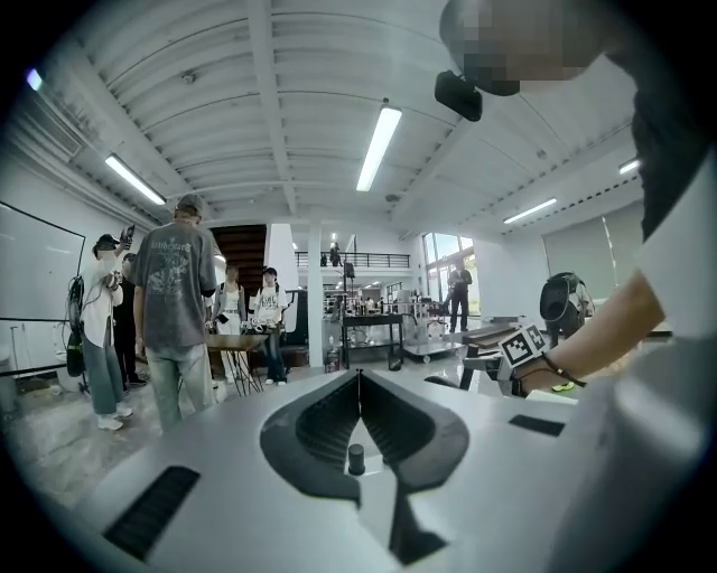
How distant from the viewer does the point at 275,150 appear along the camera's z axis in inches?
58.43

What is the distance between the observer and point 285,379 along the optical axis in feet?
6.782

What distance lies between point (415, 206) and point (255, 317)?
344.5 centimetres

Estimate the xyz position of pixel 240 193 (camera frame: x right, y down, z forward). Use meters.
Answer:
(-1.996, -1.618, 2.345)

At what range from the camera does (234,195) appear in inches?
93.62

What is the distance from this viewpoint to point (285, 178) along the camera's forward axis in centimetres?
200.2

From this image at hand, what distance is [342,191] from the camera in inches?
106.50

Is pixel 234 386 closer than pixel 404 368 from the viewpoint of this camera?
Yes

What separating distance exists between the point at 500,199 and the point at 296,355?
192.66 inches

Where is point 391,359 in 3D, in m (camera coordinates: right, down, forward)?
(0.575, 1.214, 2.670)

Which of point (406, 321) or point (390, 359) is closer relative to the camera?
point (390, 359)

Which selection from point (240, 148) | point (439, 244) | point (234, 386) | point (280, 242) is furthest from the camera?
point (439, 244)

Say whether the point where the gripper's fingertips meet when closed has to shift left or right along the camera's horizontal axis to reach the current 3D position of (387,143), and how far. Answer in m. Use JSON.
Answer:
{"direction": "right", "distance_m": 0.292}

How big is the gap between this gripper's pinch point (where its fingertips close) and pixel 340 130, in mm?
2294

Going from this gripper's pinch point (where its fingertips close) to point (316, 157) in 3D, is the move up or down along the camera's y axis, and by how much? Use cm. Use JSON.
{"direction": "up", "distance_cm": 177.5}

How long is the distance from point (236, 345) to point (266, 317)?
1.000 m

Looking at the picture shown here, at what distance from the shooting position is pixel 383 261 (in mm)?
5470

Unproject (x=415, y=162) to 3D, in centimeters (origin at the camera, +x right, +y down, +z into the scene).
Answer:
(81.0, -174.5, 199.0)

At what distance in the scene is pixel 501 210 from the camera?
2677 millimetres

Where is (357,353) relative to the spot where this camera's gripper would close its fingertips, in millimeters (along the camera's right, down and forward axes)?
(9, 1246, 3096)

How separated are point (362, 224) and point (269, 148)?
215.6 centimetres

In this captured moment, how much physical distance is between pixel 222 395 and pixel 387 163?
12.122 ft

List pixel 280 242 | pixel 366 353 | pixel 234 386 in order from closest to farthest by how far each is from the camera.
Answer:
1. pixel 234 386
2. pixel 366 353
3. pixel 280 242

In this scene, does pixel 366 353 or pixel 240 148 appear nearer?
pixel 240 148

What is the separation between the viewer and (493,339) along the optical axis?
3152 mm

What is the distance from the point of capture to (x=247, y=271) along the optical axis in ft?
13.073

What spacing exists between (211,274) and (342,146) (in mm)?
2016
